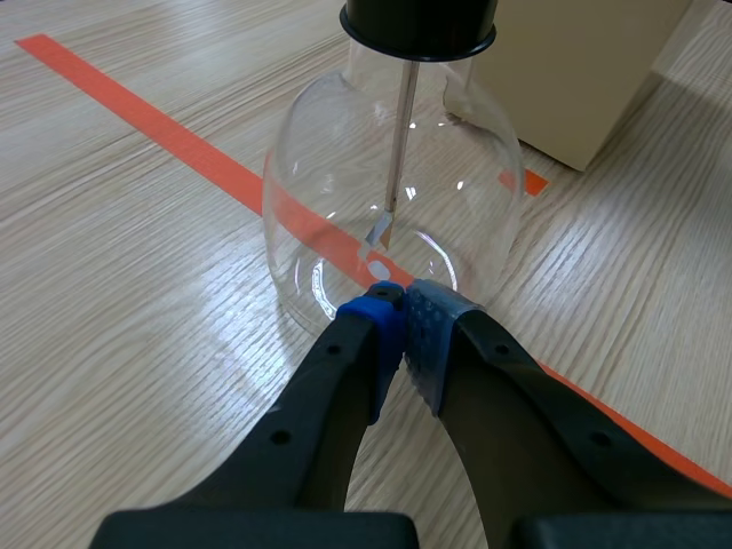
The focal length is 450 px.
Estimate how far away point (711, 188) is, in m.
0.275
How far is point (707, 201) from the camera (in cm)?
26.6
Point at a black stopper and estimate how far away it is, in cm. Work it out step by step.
Pixel: (407, 29)
Edges: (345, 30), (494, 30)
Span in the image = 494 - 345 = 149 px
Actual span ≈ 3.7 cm
Depth = focal length * actual span / span in the image = 450 * 3.7 / 149 = 11.2 cm
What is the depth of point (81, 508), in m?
0.143
